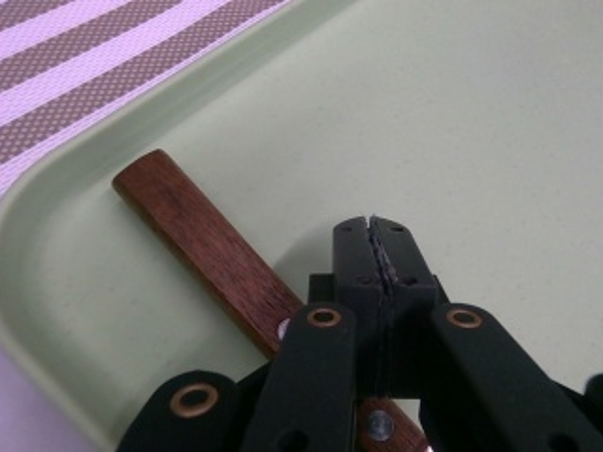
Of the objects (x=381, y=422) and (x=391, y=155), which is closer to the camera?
(x=381, y=422)

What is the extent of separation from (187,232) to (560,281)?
0.11 metres

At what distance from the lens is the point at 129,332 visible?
0.10m

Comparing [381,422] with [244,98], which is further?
[244,98]

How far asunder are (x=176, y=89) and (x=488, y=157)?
0.10m

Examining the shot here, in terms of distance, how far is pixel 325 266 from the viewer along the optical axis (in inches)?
4.48

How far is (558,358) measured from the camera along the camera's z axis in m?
0.11

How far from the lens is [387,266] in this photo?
0.267 ft

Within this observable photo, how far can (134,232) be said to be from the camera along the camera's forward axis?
11.3cm

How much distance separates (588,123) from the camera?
150 millimetres

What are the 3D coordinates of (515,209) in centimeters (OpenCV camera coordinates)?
(7.0, -0.5, 12.9)

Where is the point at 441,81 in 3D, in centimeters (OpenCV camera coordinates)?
(5.3, -5.4, 15.0)

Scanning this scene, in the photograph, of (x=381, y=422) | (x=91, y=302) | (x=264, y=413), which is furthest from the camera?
(x=91, y=302)

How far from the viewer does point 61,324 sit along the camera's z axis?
0.328 feet

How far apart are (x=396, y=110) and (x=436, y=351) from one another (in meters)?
0.10

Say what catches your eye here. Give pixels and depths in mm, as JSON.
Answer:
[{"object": "handle", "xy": [206, 245], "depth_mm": 105}]

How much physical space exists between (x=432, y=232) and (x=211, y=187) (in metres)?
0.07

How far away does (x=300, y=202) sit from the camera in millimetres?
122
